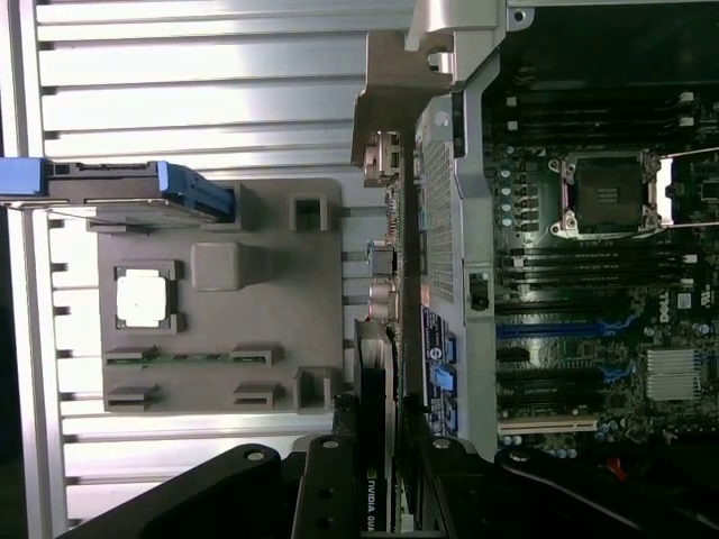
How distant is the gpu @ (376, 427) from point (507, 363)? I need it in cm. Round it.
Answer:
28 cm
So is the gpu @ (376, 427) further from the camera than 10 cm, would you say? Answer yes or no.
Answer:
Yes
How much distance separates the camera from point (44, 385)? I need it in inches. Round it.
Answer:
16 in
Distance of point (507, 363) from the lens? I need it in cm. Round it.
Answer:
39 cm
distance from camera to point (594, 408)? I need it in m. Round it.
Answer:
0.39 m
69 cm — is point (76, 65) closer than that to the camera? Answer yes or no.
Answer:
Yes
